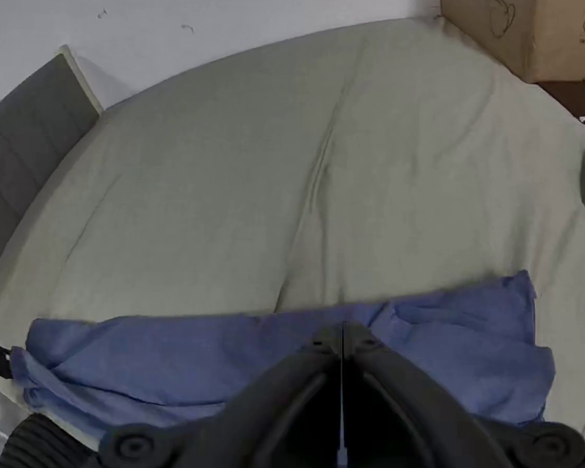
Question: Range to the point at (240, 56)? Reply in plain English.
Answer: The depth at the point at (240, 56) is 91.2cm.

Question: The shirt at (215, 358) is how far from the camera? Reply in plain English.
Answer: Measured from the camera, the shirt at (215, 358) is 28.3cm away.

Question: distance from the point at (429, 393) to the shirt at (215, 358)? Reply in plain English.
Answer: The estimated distance from the shirt at (215, 358) to the point at (429, 393) is 26.7cm.

